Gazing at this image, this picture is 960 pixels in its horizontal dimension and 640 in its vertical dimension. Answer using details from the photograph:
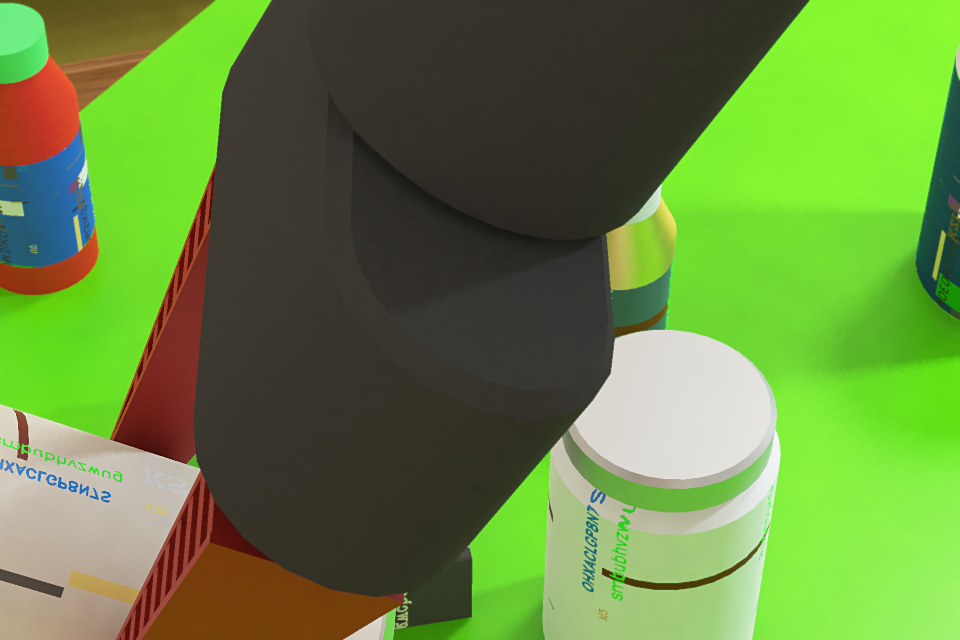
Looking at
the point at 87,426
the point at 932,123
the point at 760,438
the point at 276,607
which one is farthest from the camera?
the point at 932,123

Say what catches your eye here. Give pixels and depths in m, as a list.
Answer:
- jar (663, 497): 0.699 m

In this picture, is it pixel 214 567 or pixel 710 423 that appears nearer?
pixel 214 567

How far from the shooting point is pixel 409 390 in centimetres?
37.2

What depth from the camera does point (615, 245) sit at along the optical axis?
0.83 metres

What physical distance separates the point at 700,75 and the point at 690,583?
0.37 meters

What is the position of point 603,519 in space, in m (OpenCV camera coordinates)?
(0.037, 0.061, 0.711)

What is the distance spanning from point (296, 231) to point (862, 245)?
1.874 feet

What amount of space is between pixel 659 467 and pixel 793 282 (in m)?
0.24

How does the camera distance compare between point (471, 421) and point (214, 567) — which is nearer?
point (471, 421)

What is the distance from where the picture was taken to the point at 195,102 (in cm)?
99.3

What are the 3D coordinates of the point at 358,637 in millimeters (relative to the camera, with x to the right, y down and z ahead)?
(-27, 70, 514)

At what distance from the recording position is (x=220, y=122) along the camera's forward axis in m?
0.47

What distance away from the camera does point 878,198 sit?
0.96 m

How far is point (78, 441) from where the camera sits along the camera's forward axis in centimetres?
51.2

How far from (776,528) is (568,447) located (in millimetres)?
146

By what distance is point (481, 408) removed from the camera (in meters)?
0.37

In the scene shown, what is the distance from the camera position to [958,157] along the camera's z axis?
0.86 metres
